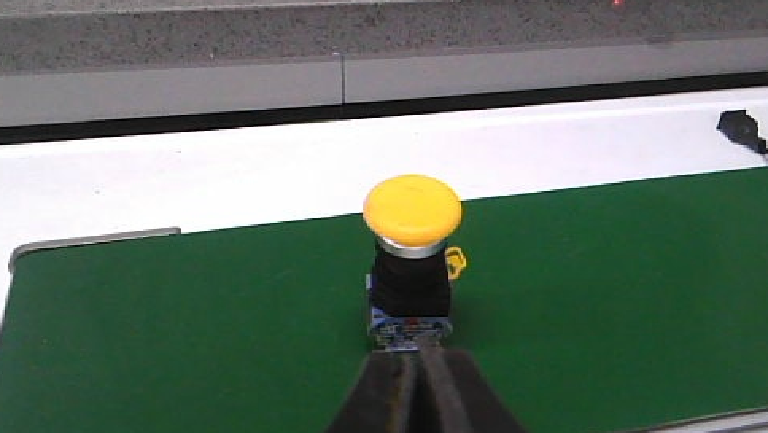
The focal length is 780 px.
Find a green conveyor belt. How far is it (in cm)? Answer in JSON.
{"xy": [172, 370], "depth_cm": 32.8}
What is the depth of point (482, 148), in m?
0.561
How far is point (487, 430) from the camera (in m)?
0.091
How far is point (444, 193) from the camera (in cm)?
30.9
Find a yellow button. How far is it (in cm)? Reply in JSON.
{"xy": [412, 210], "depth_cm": 30.1}
